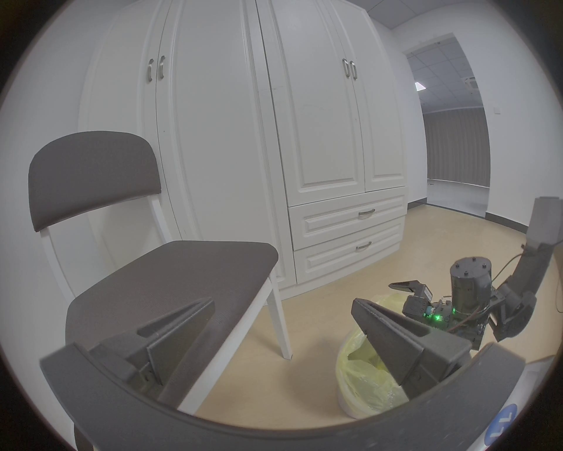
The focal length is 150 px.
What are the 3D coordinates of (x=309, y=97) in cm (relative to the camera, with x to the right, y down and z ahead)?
(10.8, -49.2, 46.8)

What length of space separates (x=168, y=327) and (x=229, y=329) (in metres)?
0.109

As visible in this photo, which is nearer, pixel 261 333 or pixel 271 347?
pixel 271 347

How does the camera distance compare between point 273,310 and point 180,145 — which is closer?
point 273,310

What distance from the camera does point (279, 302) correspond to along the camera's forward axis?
0.340 m

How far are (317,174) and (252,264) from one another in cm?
46.0

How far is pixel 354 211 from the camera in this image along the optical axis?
66.2 cm

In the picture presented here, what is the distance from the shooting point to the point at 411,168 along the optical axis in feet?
4.950

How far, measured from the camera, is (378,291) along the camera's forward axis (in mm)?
627

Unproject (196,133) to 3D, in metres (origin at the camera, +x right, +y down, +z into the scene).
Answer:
(-0.271, -0.298, 0.402)

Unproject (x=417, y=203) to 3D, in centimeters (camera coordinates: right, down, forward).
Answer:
(194.8, -31.9, 171.3)

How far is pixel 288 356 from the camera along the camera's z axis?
406 mm

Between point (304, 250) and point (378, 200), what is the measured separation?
0.464 m

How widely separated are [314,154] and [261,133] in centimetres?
21.2

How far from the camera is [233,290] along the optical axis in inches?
6.92

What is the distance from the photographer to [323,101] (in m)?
0.487

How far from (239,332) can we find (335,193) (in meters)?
0.589

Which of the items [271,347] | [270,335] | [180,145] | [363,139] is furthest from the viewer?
[363,139]

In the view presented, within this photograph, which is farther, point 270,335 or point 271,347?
point 270,335

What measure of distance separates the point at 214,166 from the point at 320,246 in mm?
528

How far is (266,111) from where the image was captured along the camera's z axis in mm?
445

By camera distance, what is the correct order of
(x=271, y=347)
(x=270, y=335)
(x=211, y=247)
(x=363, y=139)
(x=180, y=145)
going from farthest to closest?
(x=363, y=139) > (x=270, y=335) > (x=271, y=347) > (x=180, y=145) > (x=211, y=247)

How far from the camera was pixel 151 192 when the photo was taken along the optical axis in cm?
36.1
